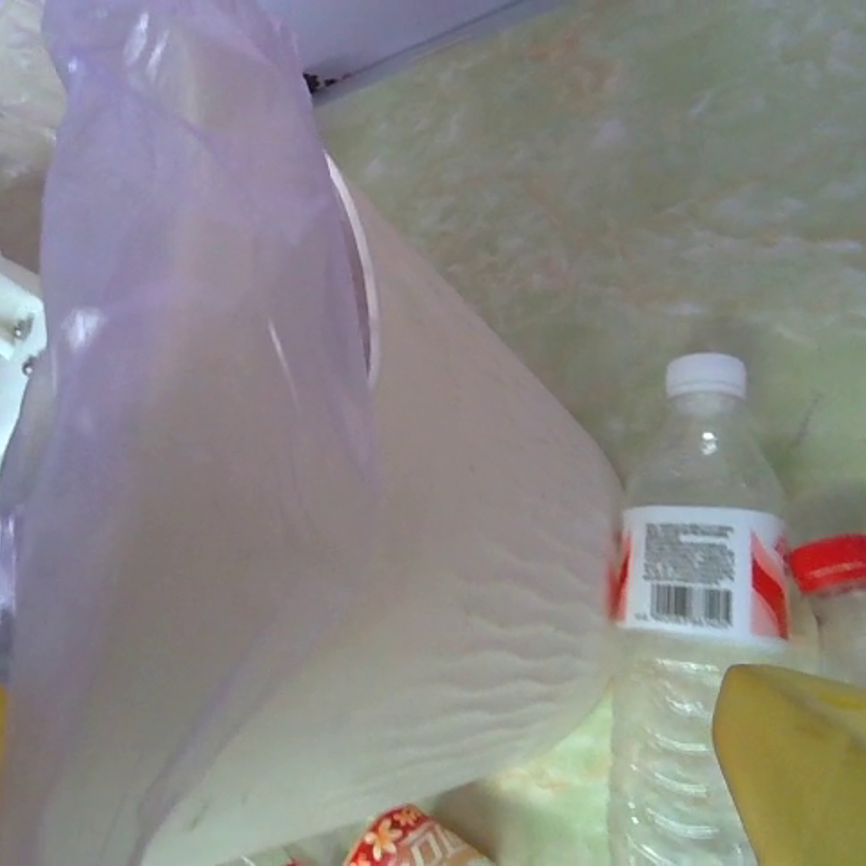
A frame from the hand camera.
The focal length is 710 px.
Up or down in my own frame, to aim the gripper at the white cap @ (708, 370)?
down
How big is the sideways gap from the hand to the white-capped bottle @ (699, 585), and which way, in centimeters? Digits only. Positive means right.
+12.9
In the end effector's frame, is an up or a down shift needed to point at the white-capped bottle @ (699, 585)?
down
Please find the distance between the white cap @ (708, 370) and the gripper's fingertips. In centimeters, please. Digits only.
26.3
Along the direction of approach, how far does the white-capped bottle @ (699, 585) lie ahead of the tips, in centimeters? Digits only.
14.5
